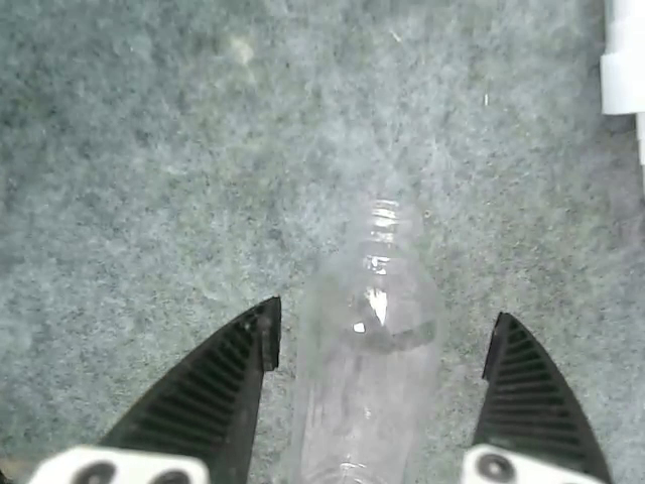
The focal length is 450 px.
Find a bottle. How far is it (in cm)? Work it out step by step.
Pixel: (370, 323)
Edges: (299, 338), (438, 348)
Span in the image = sqrt((438 - 299)^2 + (348 - 338)^2) = 139 px
Real span ≈ 5.2 cm
Depth = focal length * real span / span in the image = 450 * 5.2 / 139 = 16.8 cm
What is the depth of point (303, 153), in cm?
14.5
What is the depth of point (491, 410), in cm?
9.0
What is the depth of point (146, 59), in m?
0.134
